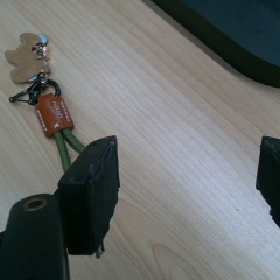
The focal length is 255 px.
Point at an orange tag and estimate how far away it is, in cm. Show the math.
Location: (53, 114)
Opposite edges: (39, 118), (67, 108)
Apparent size = sqrt((67 - 39)^2 + (118 - 108)^2) = 30 px
Actual size: about 2.4 cm
Depth = focal length * actual size / apparent size = 255 * 2.4 / 30 = 20.4 cm
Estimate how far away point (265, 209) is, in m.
0.201
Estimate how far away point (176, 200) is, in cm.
20.3
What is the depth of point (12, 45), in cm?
25.2
